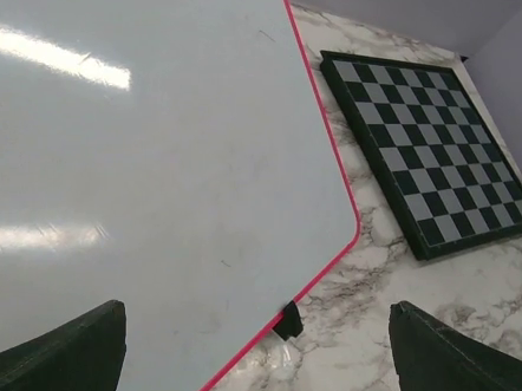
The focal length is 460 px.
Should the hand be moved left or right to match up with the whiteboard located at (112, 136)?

left

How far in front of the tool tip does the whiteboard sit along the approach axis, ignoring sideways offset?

~15.7 centimetres

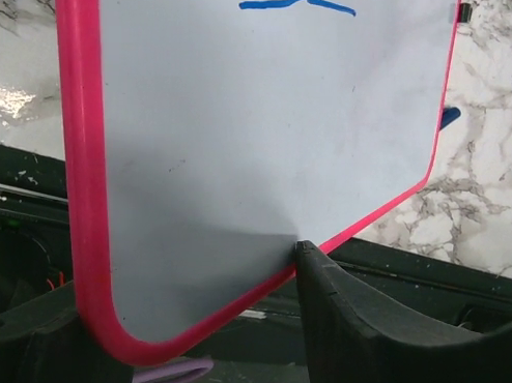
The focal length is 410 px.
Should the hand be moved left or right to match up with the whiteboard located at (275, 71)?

right

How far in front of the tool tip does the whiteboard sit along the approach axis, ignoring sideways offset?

~2.4 centimetres

